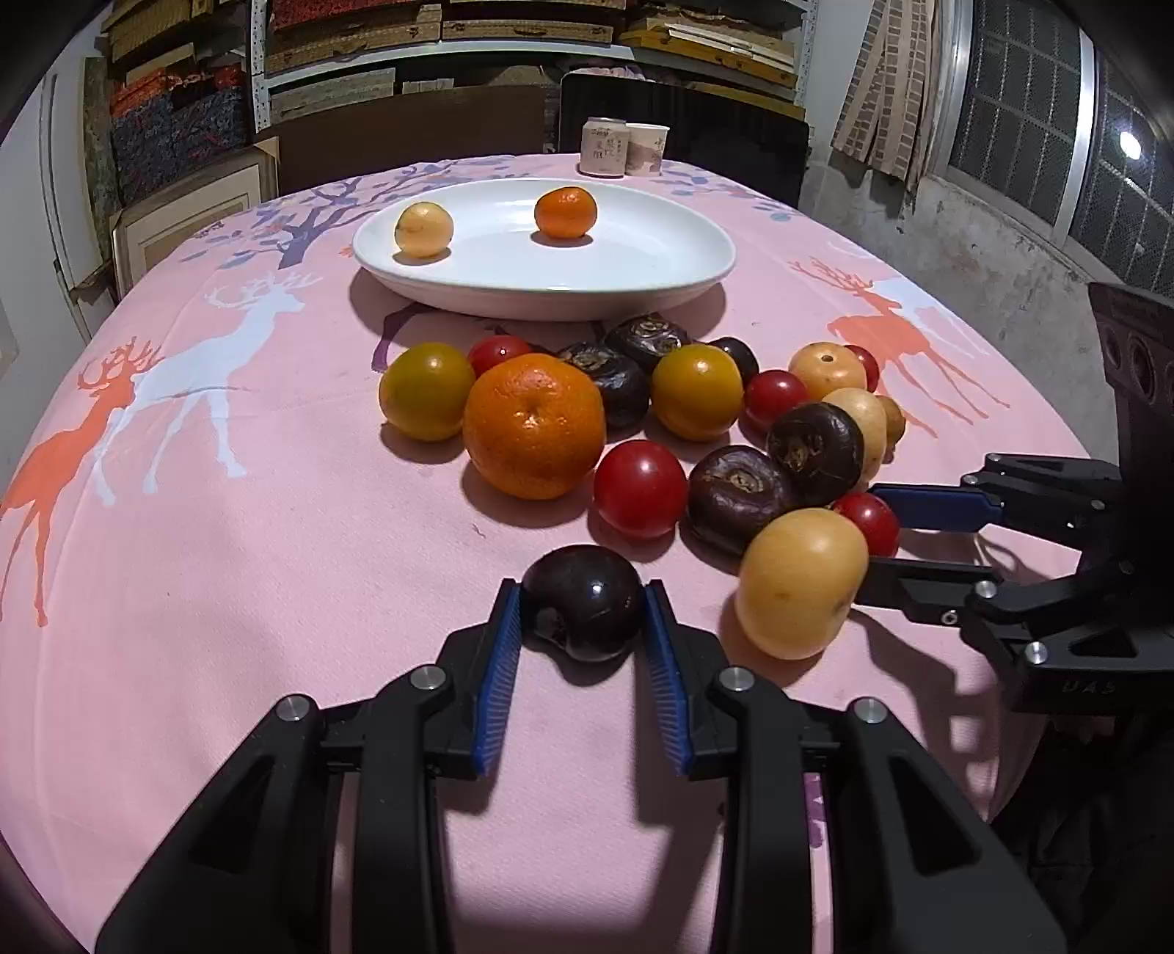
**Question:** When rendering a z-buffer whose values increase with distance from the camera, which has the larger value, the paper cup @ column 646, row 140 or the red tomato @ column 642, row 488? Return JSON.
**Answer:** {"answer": "the paper cup"}

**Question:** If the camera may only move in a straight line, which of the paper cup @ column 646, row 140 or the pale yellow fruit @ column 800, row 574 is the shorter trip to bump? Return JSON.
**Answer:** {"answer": "the pale yellow fruit"}

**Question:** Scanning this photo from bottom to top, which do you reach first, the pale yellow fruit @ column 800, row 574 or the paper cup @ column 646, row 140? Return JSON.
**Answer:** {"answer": "the pale yellow fruit"}

